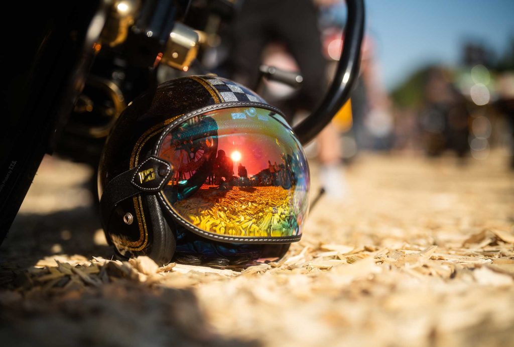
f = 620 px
**Question:** The motorcycle helmet seen at column 203, row 176 is how far from the point at column 128, row 81? Give it in centimeters. Answer in a sentence.
**Answer:** The segment joining the point at column 128, row 81 and the motorcycle helmet seen at column 203, row 176 has a length of 30.6 centimeters.

**Question:** The point at column 240, row 260 is how far from the point at column 143, row 54? Give it in centimeters. Answer in a sentence.
**Answer:** The segment joining the point at column 143, row 54 and the point at column 240, row 260 has a length of 33.6 centimeters.

**Question:** i need the depth for the motorcycle helmet seen at column 203, row 176
Give it in centimeters. Answer in a sentence.
**Answer:** Judging by eye, the motorcycle helmet seen at column 203, row 176 is 83.7 centimeters from the camera.

**Question:** What is the distance between the camera and the point at column 240, row 260? Give it in centimeters. Answer in a sentence.
**Answer:** In this image, the depth of the point at column 240, row 260 is roughly 89.6 centimeters.

**Question:** How far off is the point at column 143, row 54 from whoever took this picture? Give it in centimeters. Answer in a sentence.
**Answer:** Judging by eye, the point at column 143, row 54 is 91.8 centimeters from the camera.

**Question:** Camera distance of the point at column 43, row 65? Give it in centimeters. Answer in a sentence.
**Answer:** The depth of the point at column 43, row 65 is 81.7 centimeters.

